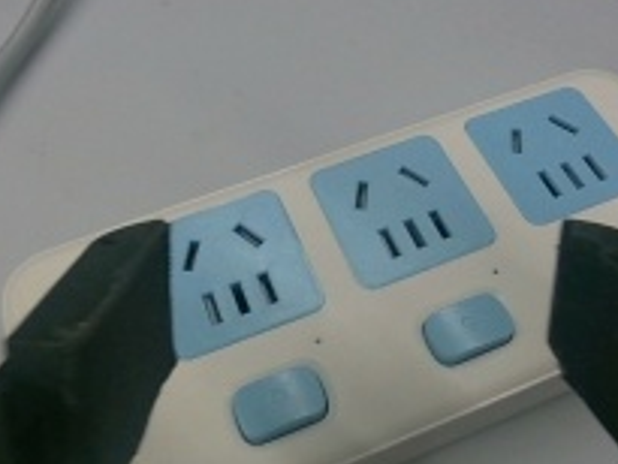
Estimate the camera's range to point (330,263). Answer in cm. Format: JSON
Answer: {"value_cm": 14.7}
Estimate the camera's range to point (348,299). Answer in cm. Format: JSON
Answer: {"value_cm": 14.3}
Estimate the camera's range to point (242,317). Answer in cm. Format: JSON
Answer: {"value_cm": 14.1}
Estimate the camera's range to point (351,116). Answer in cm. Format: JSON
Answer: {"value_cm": 20.7}
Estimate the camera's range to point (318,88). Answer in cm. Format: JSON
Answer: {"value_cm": 21.4}
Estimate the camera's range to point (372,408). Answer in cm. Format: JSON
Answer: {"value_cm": 13.1}
